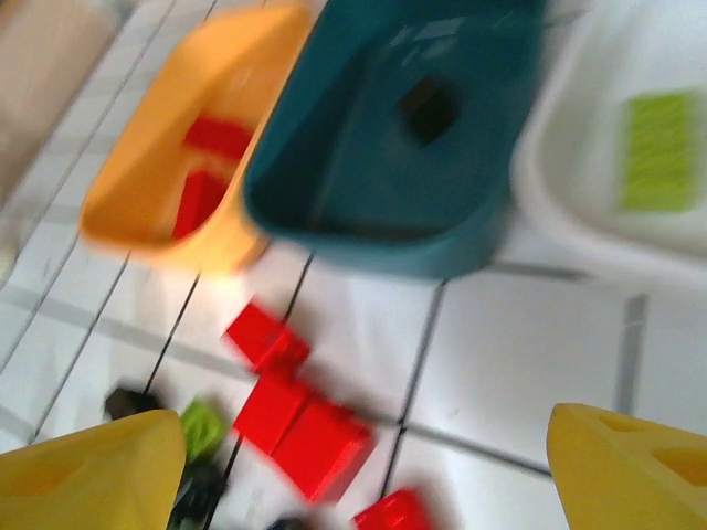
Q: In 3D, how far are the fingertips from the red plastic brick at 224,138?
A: I estimate 0.341 m.
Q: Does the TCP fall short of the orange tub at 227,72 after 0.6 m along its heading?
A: No
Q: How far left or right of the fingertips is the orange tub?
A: Just about 0.130 m to the left.
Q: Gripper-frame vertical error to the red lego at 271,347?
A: Go 0.083 m down.
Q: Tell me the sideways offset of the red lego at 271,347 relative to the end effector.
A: My estimate is 0.051 m to the left.
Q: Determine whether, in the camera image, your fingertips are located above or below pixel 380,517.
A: In the camera image, the fingertips are above pixel 380,517.
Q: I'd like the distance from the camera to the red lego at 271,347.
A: 0.256 m from the camera.
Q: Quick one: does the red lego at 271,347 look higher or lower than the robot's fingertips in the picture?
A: In the picture, the red lego at 271,347 appears higher than the robot's fingertips.
